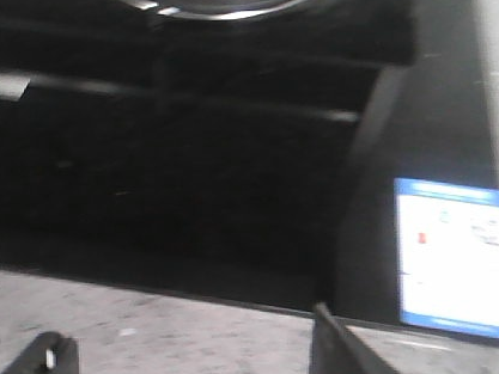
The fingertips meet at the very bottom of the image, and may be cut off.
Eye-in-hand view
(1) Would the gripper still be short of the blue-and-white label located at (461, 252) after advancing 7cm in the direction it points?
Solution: yep
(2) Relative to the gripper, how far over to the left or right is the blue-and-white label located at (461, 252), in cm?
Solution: right by 11.2cm
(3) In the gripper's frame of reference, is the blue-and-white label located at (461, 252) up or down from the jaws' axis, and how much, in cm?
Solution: down by 3.1cm
